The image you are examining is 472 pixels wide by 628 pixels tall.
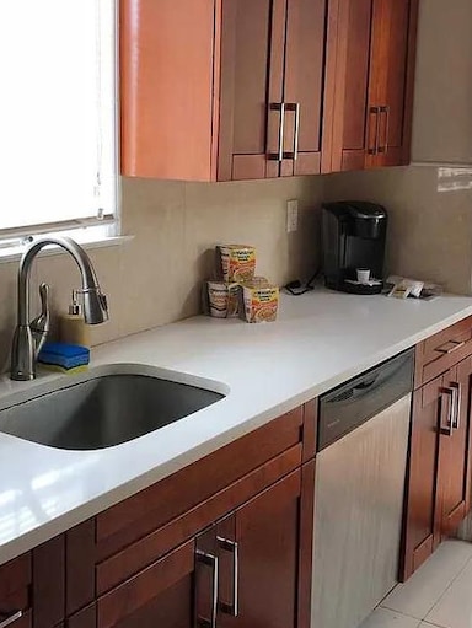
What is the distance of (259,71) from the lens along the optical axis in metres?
2.34

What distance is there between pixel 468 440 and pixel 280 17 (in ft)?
5.60

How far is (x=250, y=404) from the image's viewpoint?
1.93 metres

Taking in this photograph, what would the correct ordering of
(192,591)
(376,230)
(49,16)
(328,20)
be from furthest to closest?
(376,230)
(328,20)
(49,16)
(192,591)

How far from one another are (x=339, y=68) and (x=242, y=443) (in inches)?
54.6

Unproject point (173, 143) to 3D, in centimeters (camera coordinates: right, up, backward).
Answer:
(-16, 45, -229)

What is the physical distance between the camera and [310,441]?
2124 millimetres

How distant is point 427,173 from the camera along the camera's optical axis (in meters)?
3.27

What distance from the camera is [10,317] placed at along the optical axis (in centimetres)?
209

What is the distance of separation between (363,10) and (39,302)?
4.83 ft

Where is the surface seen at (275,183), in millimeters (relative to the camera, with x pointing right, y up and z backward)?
(143, 468, -3112)

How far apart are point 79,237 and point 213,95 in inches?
20.3

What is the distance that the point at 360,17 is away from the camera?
9.17ft

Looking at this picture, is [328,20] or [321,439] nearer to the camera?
[321,439]

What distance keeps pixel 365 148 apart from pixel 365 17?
1.41 ft

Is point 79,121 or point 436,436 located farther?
point 436,436

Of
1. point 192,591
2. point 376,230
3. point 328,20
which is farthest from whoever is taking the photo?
point 376,230

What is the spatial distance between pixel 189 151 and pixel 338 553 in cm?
113

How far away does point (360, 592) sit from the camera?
8.41 feet

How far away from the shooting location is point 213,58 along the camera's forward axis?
7.14 feet

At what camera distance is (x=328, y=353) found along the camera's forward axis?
2371 mm

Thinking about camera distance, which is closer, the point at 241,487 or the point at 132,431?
the point at 241,487

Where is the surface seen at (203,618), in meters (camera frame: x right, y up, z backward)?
(-0.07, -0.61, -1.81)
